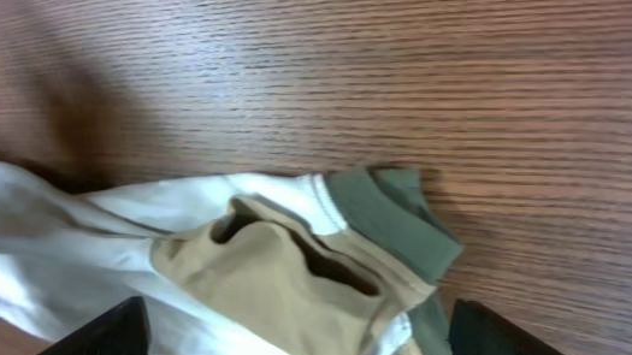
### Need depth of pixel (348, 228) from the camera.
5.1 inches

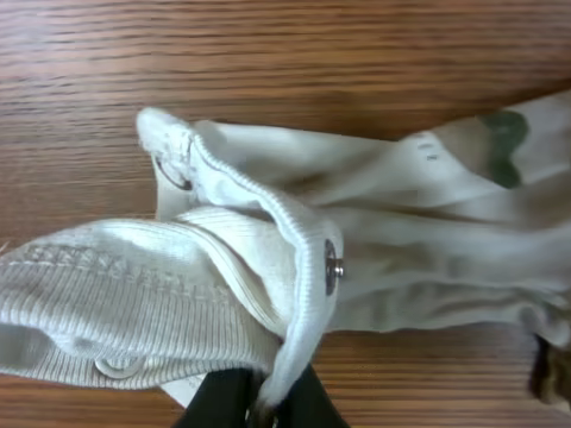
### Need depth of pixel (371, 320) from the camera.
6.7 inches

